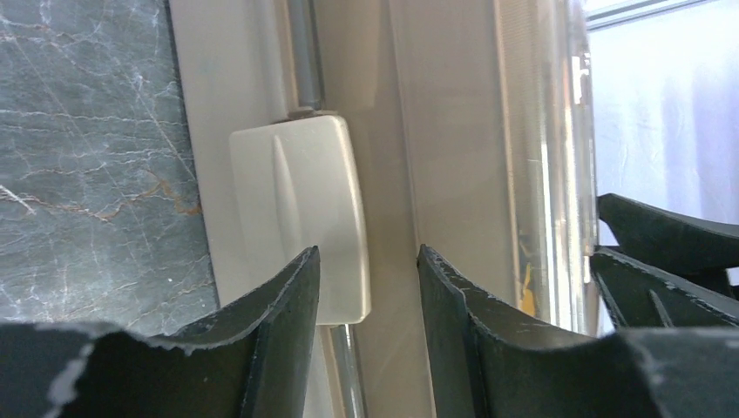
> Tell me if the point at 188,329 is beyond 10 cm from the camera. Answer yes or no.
No
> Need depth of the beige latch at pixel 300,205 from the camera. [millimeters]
162 mm
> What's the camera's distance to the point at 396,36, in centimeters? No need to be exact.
16 cm
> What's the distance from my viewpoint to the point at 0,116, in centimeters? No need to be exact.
17 cm
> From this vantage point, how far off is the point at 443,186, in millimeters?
164 mm
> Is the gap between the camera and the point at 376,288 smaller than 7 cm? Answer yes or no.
No
